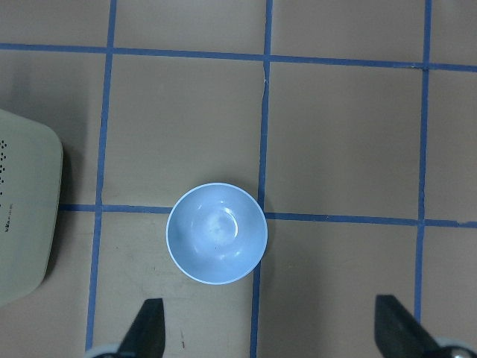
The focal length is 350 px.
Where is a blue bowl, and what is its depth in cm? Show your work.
Position in the image: (217, 233)
Opposite edges: (165, 233), (267, 233)
Size in the image = 267 − 165 = 102 px
Real size ≈ 13.8 cm
Depth = focal length × real size / size in the image = 350 × 13.8 / 102 = 47.4 cm
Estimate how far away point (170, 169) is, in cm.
51.3
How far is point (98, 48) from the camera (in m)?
0.507
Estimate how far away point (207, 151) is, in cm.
51.3
